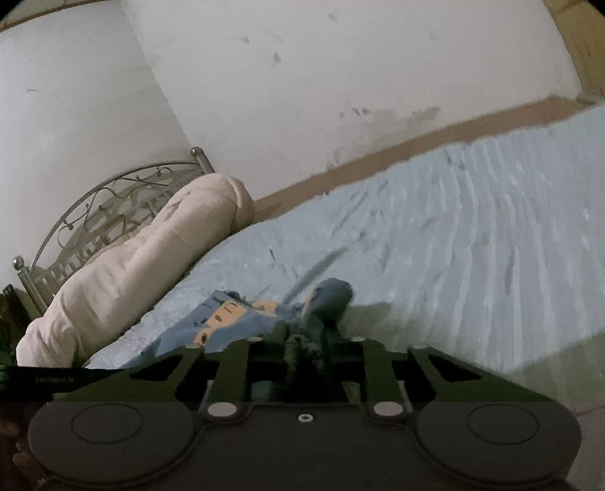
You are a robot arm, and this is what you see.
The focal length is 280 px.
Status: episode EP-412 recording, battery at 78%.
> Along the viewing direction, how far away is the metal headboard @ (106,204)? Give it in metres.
1.345
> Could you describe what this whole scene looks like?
A bed with a pale blue, wrinkled sheet fills much of the view, with a cream bolster-like roll by its metal headboard and a bunched blue cloth nearer the camera. Behind it are off-white walls with marks and worn patches. The dark gripper runs along the bottom of the picture, and the view is tilted.
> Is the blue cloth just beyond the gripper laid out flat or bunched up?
It is bunched up.
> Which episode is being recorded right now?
EP-412
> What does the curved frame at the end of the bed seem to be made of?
It seems to be made of metal.
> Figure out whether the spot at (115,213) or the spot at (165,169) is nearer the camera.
spot at (115,213)
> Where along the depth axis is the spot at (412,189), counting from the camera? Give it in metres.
0.362
